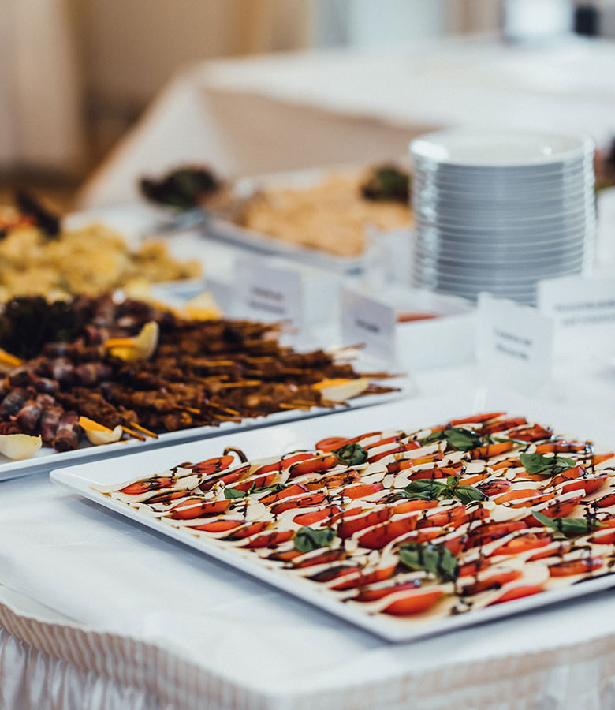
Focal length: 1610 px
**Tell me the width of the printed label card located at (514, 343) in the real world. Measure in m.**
roughly 0.09 m

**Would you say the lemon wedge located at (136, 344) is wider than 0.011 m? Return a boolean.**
true

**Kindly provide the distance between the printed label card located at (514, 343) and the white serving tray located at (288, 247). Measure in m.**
roughly 0.77 m

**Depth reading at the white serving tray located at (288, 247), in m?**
roughly 2.41 m

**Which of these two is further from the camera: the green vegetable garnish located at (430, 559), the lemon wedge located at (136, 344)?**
the lemon wedge

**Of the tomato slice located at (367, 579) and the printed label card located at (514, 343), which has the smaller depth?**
the tomato slice

